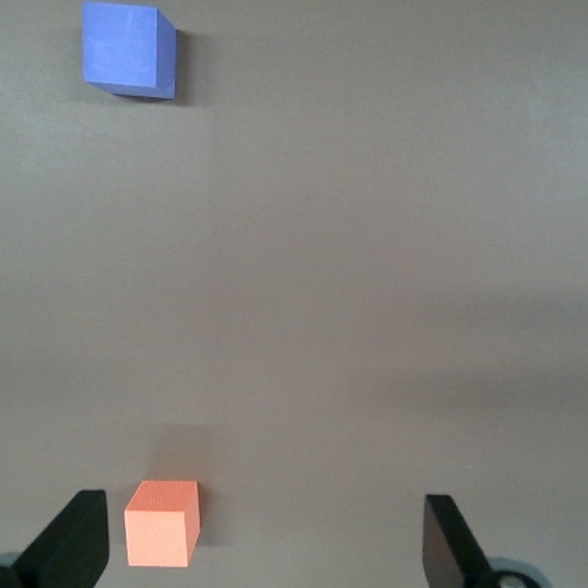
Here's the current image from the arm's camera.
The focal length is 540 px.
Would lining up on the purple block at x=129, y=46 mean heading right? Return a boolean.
False
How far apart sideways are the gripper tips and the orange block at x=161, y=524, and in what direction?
129 millimeters to the left.
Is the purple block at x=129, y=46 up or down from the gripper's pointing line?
Up.
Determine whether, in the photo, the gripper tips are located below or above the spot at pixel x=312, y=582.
Above.
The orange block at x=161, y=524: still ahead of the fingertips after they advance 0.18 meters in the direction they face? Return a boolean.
True
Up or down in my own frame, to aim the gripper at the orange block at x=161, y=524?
Down.
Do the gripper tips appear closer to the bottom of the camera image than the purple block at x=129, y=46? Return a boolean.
True.
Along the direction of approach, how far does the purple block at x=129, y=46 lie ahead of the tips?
294 millimeters.
